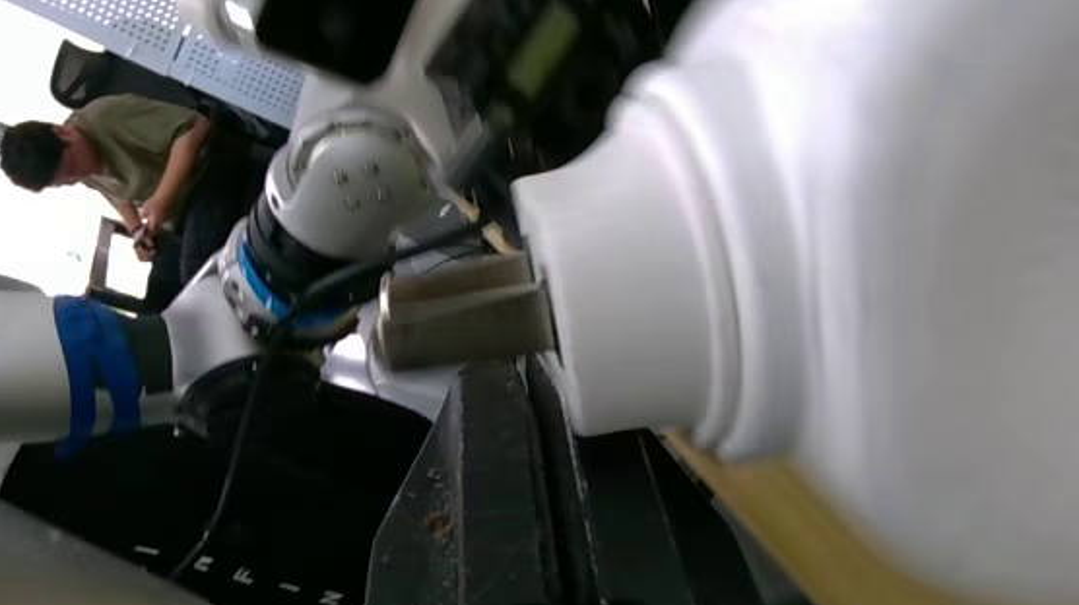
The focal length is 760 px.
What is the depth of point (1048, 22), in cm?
6.1
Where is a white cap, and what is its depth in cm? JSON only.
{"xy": [620, 225], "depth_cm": 6.6}
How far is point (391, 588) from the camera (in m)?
0.062
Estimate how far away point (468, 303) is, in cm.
7.4
